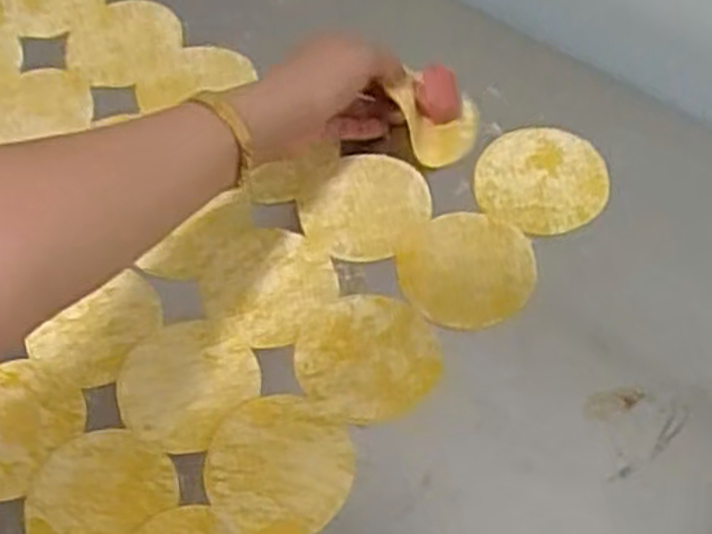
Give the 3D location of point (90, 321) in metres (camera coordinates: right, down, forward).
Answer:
(-0.163, 0.034, 0.563)

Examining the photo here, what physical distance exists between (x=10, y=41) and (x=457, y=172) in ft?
1.167

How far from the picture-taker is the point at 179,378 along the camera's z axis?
0.534 meters

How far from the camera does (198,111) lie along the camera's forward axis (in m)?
0.479

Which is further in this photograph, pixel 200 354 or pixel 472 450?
pixel 200 354

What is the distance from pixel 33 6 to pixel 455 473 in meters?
0.485

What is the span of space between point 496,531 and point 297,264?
8.09 inches

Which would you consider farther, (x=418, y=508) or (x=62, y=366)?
(x=62, y=366)

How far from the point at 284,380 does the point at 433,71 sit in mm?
229

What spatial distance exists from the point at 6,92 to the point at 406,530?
17.08 inches

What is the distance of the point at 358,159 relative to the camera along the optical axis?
610 millimetres

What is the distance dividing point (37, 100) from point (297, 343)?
0.286 meters

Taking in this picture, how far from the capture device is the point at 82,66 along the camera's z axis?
68.1cm

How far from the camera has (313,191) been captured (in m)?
0.593

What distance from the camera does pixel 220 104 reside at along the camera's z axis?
49.5cm

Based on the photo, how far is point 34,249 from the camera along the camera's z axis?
0.376 meters

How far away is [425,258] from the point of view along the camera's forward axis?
1.848ft

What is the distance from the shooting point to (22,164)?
0.396m

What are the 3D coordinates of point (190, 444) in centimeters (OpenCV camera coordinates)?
(-9.4, 10.1, 51.3)

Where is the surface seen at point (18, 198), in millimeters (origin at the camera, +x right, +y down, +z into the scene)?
(-139, -27, 382)

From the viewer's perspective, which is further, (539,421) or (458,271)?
(458,271)
